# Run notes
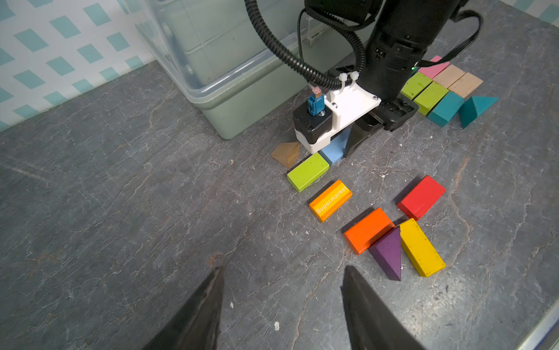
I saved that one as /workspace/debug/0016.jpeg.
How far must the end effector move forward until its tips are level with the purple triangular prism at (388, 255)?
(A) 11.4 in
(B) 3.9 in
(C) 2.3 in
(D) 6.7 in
(B) 3.9 in
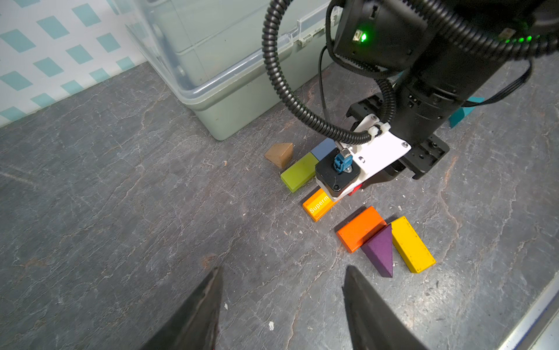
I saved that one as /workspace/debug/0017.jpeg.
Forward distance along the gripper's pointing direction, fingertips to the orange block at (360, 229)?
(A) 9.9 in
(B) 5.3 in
(B) 5.3 in
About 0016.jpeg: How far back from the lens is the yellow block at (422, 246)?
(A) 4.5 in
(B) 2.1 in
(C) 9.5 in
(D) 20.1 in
(C) 9.5 in
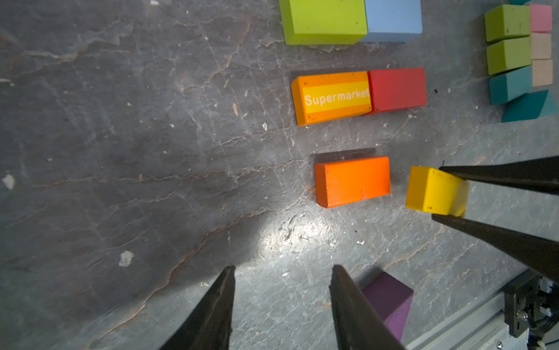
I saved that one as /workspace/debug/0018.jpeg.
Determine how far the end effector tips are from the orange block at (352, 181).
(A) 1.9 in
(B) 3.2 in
(B) 3.2 in
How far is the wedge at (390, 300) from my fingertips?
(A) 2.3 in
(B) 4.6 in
(B) 4.6 in
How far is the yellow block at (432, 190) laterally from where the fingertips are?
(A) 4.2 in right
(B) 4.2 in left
(A) 4.2 in right
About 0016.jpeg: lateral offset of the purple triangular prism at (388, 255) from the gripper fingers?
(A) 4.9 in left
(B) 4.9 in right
(B) 4.9 in right
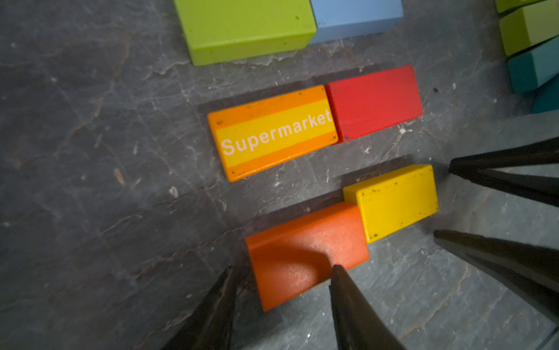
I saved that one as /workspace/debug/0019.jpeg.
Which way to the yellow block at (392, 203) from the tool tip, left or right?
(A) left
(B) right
(B) right
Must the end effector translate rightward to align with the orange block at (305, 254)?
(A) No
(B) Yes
(B) Yes
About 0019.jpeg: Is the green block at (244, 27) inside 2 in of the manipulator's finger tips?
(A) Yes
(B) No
(B) No
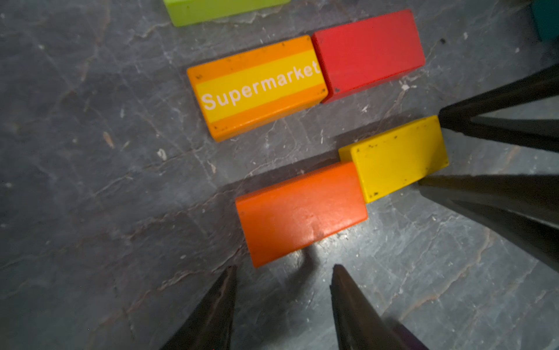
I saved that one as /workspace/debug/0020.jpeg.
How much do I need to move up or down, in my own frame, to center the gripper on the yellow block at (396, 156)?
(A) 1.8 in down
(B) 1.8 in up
(B) 1.8 in up
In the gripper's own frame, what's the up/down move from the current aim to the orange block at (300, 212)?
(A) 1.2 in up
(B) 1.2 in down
(A) 1.2 in up
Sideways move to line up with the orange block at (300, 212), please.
0.3 in right
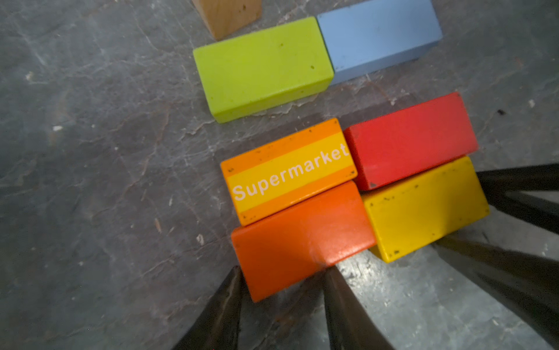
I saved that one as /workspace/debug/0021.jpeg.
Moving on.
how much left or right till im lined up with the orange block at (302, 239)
0.4 in right
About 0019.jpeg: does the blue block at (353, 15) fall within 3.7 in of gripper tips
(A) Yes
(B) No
(B) No
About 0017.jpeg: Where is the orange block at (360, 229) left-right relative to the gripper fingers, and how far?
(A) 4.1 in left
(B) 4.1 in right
(B) 4.1 in right
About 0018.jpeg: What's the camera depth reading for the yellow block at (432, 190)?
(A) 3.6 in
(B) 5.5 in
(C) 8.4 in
(B) 5.5 in
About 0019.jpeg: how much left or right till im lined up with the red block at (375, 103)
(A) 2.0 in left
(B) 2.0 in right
(B) 2.0 in right
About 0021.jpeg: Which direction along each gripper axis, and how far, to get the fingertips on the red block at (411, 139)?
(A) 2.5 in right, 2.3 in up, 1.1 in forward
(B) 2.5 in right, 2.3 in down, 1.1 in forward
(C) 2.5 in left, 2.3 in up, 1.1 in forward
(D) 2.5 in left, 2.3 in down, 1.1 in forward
(A) 2.5 in right, 2.3 in up, 1.1 in forward
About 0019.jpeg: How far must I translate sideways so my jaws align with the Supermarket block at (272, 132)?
0.2 in left
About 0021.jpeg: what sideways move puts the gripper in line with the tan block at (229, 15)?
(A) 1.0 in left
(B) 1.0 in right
(A) 1.0 in left
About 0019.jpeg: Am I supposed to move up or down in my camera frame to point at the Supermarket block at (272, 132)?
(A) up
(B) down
(A) up
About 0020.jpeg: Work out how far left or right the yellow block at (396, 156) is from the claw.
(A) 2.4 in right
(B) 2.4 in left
(A) 2.4 in right
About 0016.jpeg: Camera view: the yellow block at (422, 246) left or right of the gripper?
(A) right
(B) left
(A) right
